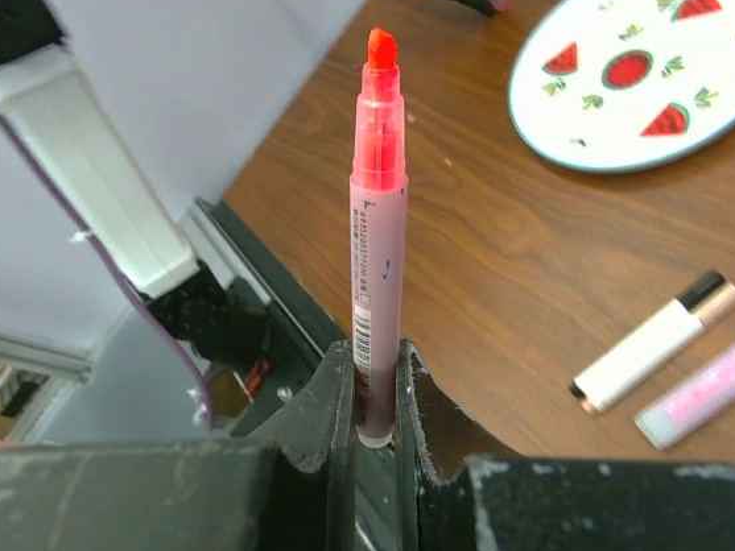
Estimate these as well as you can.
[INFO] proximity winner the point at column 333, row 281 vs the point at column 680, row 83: the point at column 680, row 83
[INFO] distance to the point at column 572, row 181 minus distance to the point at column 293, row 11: -27 centimetres
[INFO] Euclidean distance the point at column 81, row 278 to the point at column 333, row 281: 41 centimetres
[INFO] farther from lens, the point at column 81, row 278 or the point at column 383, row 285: the point at column 81, row 278
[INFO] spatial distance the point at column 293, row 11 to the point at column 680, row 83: 50 centimetres
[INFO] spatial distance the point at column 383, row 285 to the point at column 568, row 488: 8 centimetres
